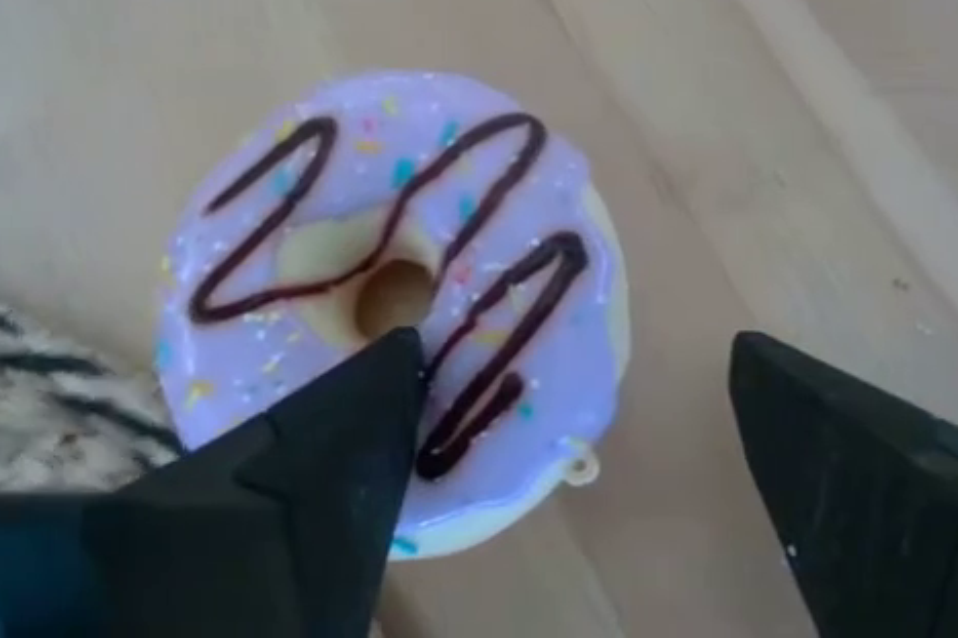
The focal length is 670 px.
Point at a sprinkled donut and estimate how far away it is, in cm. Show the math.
Position in the image: (401, 208)
Endpoints: (198, 191), (612, 413)
Span in pixels = sqrt((612 - 198)^2 + (413 - 191)^2) = 470 px
Physical span ≈ 7.4 cm
Distance from the camera = focal length * physical span / span in pixels = 670 * 7.4 / 470 = 10.5 cm
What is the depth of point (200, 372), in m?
0.097
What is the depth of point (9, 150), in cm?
15.7
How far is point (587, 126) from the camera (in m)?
0.137
